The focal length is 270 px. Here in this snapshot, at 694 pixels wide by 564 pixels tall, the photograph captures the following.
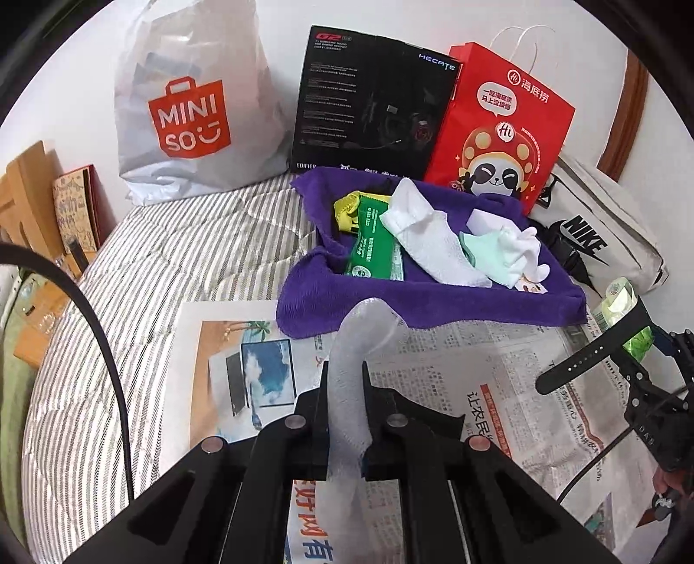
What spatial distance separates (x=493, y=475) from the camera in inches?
1.94

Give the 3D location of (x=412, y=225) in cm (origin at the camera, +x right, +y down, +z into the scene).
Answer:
(6.6, -7.2, 23.9)

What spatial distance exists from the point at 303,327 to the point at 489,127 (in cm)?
39.4

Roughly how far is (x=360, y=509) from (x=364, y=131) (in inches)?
16.23

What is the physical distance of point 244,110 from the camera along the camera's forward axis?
22.5cm

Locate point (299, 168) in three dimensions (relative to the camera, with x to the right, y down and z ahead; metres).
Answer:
(-0.064, -0.199, 0.360)

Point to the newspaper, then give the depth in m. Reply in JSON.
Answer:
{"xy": [456, 391], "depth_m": 0.181}

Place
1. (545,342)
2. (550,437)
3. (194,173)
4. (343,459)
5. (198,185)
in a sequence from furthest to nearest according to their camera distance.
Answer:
(198,185), (194,173), (545,342), (550,437), (343,459)

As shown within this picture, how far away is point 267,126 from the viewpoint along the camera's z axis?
10.90 inches

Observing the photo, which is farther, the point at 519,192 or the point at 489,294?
the point at 519,192

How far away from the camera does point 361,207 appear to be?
0.887 ft

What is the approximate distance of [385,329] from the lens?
124 millimetres

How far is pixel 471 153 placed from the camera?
330 millimetres

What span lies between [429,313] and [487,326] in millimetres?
75

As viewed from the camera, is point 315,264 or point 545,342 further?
point 545,342

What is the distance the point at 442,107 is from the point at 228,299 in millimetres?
373

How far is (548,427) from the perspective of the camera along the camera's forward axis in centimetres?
16.3

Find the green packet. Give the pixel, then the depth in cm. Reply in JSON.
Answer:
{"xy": [369, 239], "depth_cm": 24.9}

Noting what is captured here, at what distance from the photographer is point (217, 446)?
0.201 feet

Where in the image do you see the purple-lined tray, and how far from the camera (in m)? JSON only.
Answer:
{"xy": [434, 313], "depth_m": 0.205}

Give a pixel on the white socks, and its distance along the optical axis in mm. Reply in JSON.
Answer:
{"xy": [434, 234], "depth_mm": 261}
